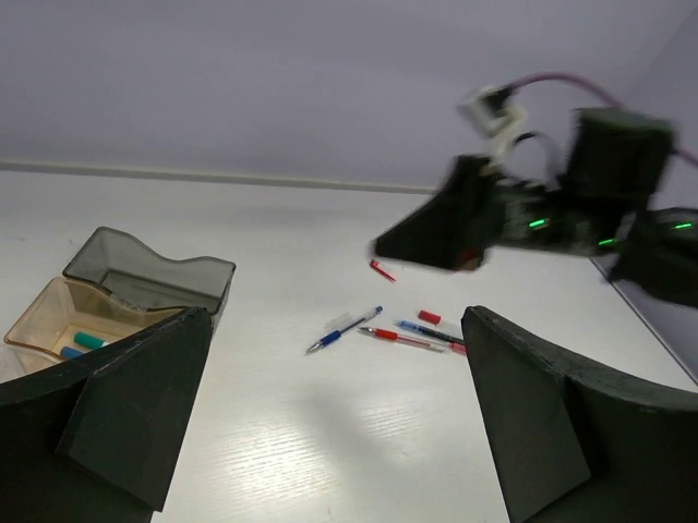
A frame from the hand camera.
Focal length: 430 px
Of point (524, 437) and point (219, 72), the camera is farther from point (219, 72).
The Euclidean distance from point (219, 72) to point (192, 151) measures 14.0 cm.
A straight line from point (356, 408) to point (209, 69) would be 49.8 cm long.
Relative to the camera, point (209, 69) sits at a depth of 59.7 cm.
